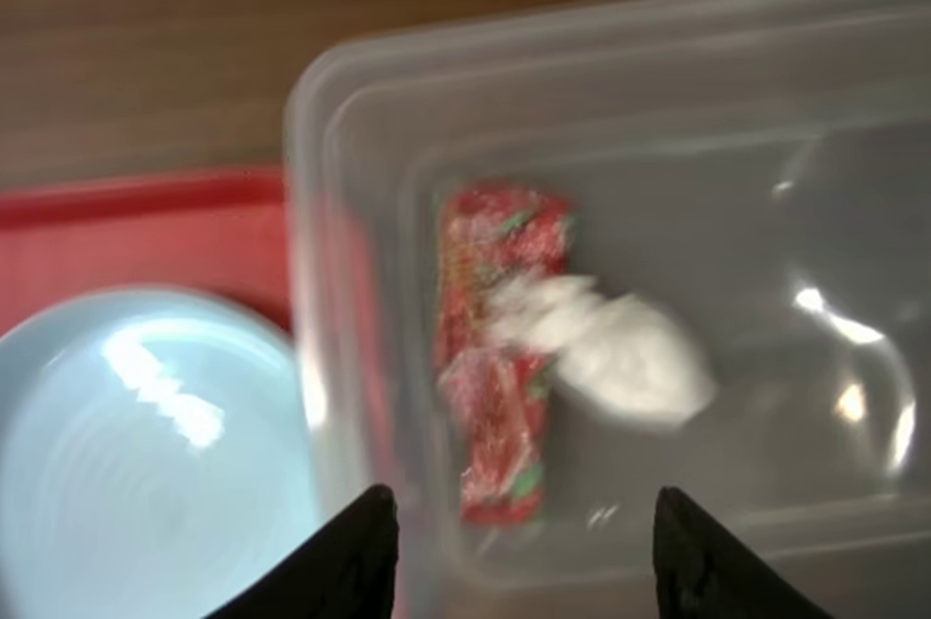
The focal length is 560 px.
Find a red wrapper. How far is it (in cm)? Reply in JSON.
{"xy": [504, 232], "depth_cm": 22.9}
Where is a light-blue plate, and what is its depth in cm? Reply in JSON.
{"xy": [146, 498], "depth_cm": 23.8}
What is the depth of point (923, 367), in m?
0.238
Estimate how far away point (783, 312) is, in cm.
24.0
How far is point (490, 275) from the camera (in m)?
0.228
